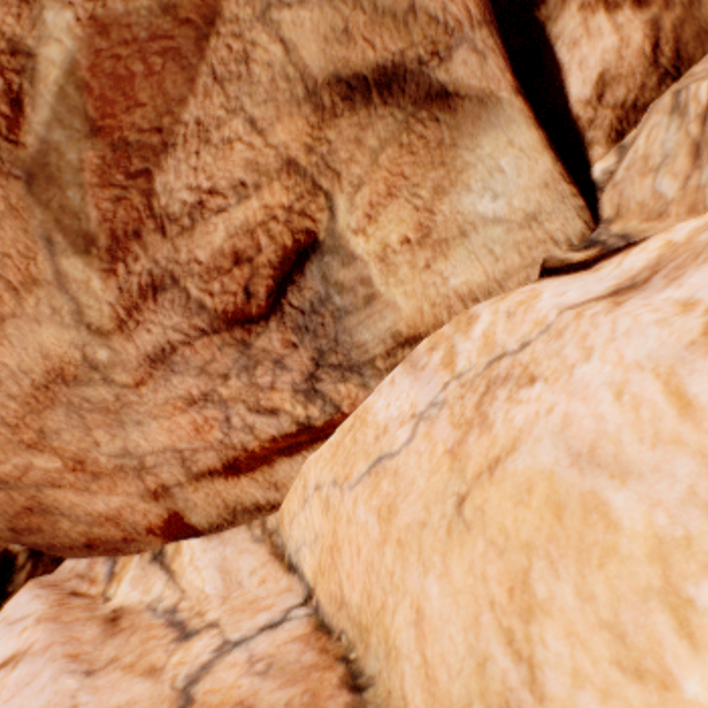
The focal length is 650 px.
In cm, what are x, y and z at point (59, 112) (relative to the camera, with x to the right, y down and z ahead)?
(-240, -196, 520)

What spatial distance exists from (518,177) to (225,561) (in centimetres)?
506

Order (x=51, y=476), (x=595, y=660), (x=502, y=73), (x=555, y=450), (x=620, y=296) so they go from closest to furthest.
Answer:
(x=595, y=660), (x=555, y=450), (x=620, y=296), (x=51, y=476), (x=502, y=73)

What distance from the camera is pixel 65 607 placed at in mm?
6840

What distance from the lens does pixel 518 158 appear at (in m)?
6.84

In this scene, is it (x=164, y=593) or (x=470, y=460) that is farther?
(x=164, y=593)

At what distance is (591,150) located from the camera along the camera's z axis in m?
8.35

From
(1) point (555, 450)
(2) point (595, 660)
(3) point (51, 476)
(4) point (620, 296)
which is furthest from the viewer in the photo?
(3) point (51, 476)

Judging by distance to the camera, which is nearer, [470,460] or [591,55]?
[470,460]

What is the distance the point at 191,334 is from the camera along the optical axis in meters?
5.68

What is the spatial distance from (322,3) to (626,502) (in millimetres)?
5325

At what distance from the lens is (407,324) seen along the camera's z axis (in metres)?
6.24

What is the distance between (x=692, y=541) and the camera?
9.49 ft

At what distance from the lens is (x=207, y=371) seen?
19.3 feet

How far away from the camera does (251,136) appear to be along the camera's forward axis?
20.0 ft

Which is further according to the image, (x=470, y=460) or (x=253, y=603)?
(x=253, y=603)

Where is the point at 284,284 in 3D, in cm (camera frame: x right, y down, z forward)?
(-66, -64, 600)

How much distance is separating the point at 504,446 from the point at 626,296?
1222mm

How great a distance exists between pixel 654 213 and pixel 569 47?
2978 millimetres

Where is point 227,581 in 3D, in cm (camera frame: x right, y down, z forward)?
(-134, 239, 665)

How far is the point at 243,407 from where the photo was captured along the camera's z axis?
20.1 ft

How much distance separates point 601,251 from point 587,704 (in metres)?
4.08

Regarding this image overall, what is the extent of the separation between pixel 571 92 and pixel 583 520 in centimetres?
643
